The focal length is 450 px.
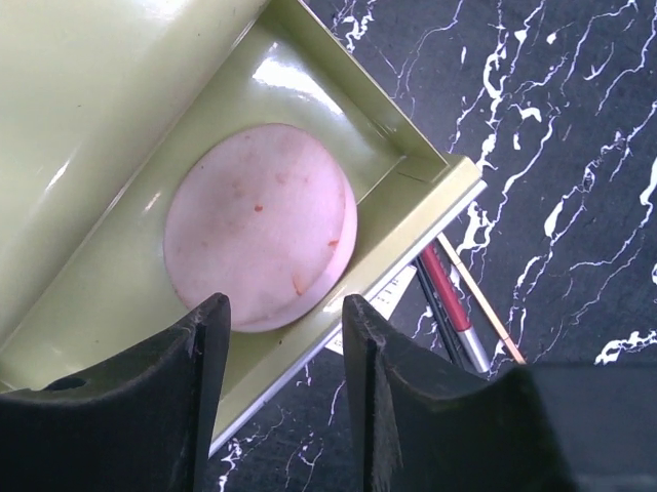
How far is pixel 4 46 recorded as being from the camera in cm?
9.9

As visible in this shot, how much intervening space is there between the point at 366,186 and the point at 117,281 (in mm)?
135

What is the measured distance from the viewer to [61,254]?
0.413ft

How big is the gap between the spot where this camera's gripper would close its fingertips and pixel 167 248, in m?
0.066

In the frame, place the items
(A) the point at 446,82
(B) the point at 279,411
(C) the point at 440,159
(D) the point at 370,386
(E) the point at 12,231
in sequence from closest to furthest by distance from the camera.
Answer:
(D) the point at 370,386, (E) the point at 12,231, (C) the point at 440,159, (A) the point at 446,82, (B) the point at 279,411

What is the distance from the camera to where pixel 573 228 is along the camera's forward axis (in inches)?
13.07

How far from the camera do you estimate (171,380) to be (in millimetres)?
83

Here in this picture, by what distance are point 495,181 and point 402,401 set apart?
281mm

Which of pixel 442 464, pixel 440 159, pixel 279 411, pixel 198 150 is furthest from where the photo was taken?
pixel 279 411

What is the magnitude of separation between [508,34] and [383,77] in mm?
86

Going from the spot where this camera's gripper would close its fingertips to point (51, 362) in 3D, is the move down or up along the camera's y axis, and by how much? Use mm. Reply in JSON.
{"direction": "down", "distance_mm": 42}

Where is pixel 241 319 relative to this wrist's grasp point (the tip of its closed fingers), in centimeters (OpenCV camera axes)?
(-1.8, 0.9, 2.1)

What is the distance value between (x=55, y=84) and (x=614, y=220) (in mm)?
360

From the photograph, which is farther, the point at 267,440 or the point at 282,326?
the point at 267,440

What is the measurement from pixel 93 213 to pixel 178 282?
0.060 metres

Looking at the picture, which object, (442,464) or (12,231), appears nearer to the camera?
(442,464)

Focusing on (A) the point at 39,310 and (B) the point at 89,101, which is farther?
(A) the point at 39,310

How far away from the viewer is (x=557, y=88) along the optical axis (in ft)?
1.002

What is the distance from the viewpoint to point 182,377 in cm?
8.9

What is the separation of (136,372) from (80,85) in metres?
0.073

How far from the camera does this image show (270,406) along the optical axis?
1.106 ft

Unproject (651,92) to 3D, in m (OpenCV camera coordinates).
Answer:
(0.221, -0.105, 0.315)

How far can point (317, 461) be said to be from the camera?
1.163 ft

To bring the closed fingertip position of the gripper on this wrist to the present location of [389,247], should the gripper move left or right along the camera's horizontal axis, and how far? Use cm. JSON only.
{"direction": "right", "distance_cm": 3.9}

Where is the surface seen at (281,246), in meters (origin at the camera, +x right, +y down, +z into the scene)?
(-0.018, 0.000, 0.168)

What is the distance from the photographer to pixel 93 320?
22.2 cm

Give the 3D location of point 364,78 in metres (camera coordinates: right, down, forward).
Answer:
(0.014, -0.066, 0.176)
